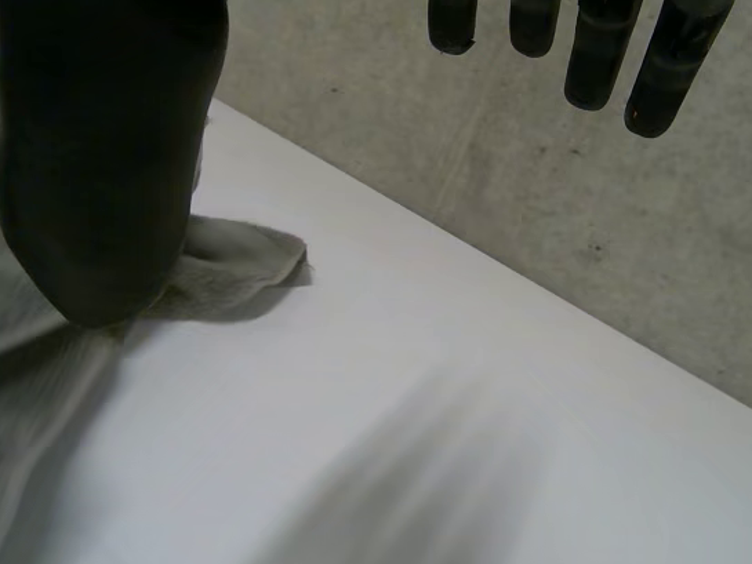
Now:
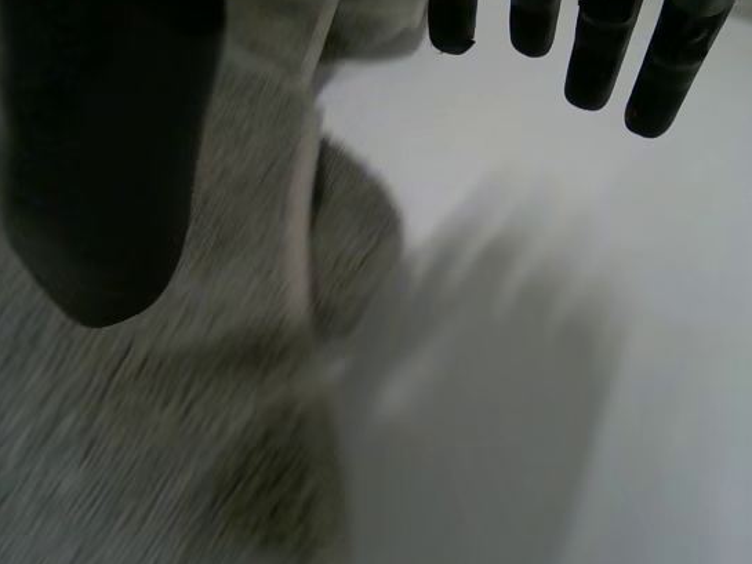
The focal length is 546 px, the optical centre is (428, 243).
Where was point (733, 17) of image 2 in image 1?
[607, 327]
